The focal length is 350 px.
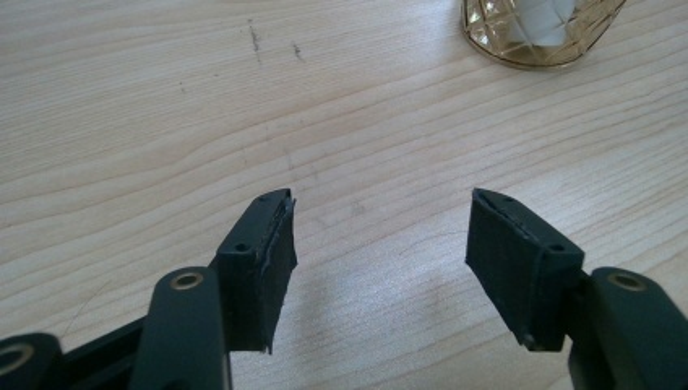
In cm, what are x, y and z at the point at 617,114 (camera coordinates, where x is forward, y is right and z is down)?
(16.1, 12.6, -3.7)

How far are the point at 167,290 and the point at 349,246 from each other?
8.1 centimetres

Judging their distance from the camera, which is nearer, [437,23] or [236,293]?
[236,293]

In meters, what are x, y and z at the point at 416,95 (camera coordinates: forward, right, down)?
(0.174, 0.035, -0.049)

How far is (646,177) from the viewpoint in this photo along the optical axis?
145 millimetres

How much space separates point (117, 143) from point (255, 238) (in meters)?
0.134

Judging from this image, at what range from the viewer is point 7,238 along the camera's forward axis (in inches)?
5.81

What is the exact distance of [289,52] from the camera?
193 millimetres

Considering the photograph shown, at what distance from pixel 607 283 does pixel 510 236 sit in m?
0.021

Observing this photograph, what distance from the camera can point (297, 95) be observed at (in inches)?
7.00

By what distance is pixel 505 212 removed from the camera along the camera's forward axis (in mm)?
85

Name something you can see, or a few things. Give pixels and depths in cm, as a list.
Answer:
- cup (536,31): 16.6 cm

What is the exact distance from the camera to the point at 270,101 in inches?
6.94

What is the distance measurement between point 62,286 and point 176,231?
4.6cm

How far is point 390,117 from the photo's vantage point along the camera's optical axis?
0.549 feet

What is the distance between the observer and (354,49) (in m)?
0.192

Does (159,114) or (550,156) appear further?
(159,114)

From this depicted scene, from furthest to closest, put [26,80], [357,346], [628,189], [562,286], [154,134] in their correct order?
1. [26,80]
2. [154,134]
3. [628,189]
4. [357,346]
5. [562,286]
